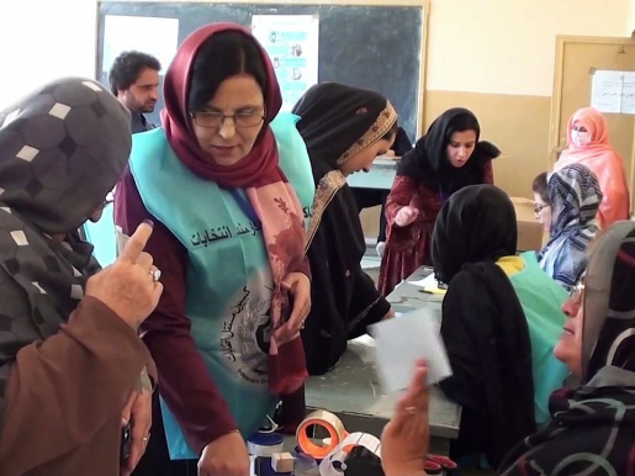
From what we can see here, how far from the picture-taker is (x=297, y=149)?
1780mm

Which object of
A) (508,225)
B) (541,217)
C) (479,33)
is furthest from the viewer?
(479,33)

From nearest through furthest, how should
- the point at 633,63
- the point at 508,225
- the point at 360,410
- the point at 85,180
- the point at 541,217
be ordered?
the point at 85,180 < the point at 360,410 < the point at 508,225 < the point at 541,217 < the point at 633,63

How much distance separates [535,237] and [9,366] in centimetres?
415

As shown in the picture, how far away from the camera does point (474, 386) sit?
2120mm

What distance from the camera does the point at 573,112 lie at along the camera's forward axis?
4949 mm

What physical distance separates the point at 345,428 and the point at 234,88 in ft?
2.46

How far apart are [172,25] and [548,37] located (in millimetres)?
2815

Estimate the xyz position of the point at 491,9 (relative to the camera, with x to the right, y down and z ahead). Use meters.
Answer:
(1.24, -1.63, 5.74)

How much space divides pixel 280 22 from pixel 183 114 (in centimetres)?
479

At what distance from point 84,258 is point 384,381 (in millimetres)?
489

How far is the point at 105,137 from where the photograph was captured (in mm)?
1028

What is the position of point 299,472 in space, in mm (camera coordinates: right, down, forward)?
(-33, 423, 1442)

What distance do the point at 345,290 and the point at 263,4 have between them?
4465mm

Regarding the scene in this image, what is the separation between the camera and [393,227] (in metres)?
3.91

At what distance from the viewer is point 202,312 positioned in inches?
56.6

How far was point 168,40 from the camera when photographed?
6221 mm

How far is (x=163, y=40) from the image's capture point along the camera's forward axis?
20.4ft

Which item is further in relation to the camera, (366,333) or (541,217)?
(541,217)

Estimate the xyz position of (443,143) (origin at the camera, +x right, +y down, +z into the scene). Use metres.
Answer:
(0.64, -0.48, 4.08)

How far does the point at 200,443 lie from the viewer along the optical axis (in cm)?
134

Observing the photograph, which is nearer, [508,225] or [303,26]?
[508,225]

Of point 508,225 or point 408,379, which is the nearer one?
point 408,379
